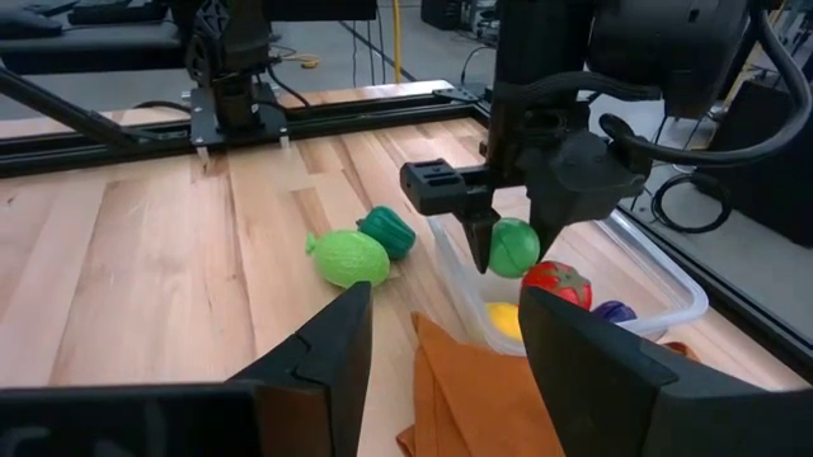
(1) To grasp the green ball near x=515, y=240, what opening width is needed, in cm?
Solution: 3.9 cm
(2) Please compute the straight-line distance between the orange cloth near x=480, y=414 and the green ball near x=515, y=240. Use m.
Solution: 0.148 m
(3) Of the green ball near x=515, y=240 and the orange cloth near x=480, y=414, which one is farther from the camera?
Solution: the green ball
